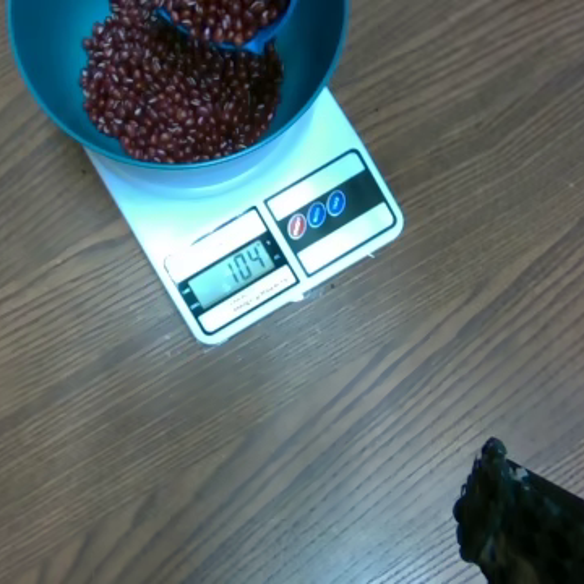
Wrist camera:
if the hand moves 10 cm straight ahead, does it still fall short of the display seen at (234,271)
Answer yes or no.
yes
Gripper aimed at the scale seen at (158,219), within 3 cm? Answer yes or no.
no
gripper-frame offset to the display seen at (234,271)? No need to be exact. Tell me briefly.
Move 1 cm right, 6 cm down and 23 cm forward.
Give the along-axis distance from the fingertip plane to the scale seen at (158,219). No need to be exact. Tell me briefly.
The scale seen at (158,219): 25 cm.
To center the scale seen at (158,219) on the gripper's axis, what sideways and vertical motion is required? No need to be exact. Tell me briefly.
Move 4 cm left and 3 cm down.
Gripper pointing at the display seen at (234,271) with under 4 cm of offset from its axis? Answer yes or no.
no
